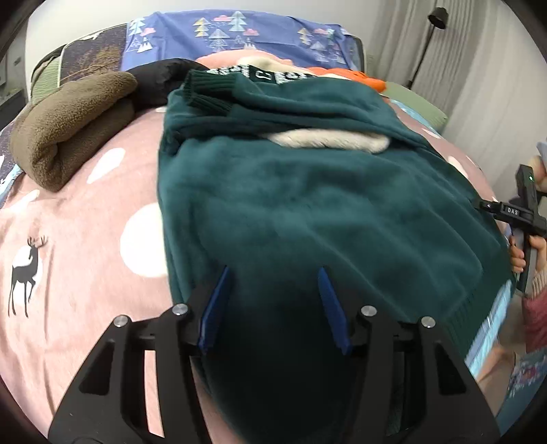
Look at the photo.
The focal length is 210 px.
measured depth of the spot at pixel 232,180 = 18.7 cm.
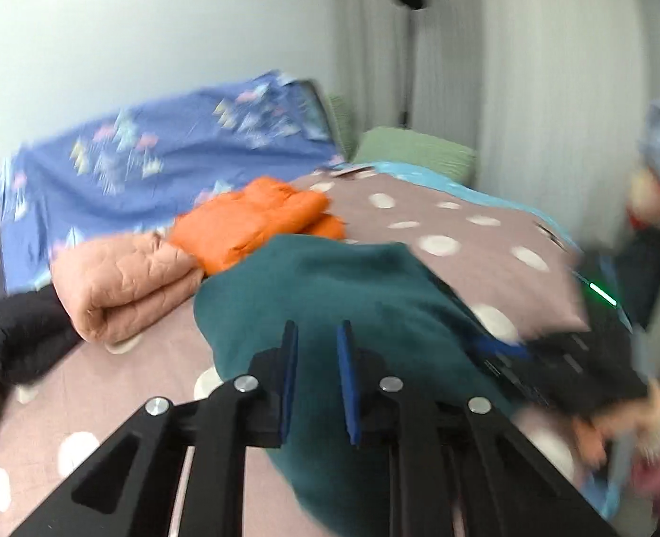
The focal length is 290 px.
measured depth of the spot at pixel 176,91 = 93.3 cm.
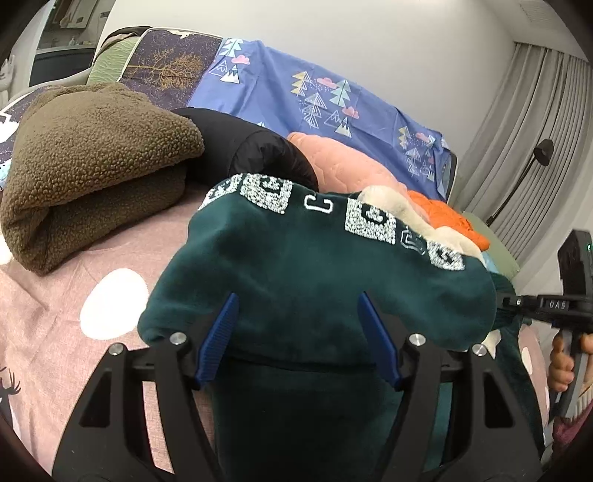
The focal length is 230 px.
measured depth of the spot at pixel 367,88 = 100.1 cm.
